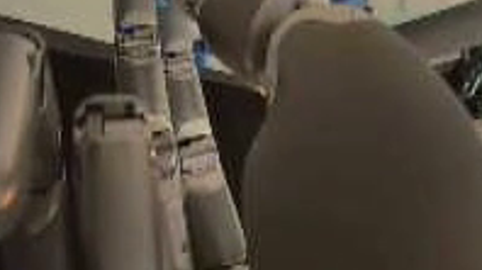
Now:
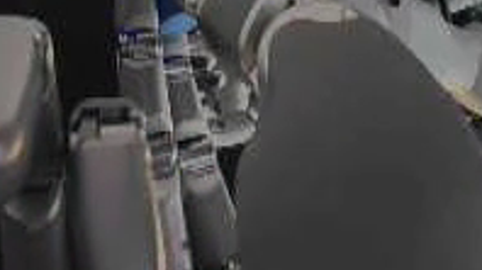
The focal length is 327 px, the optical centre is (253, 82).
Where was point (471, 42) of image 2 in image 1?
out of view
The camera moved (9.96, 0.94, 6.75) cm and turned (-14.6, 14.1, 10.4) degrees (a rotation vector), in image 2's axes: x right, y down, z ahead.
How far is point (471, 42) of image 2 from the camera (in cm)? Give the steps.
Match in image 1: out of view, so can't triangulate
Estimated depth ≈ 43.0 cm
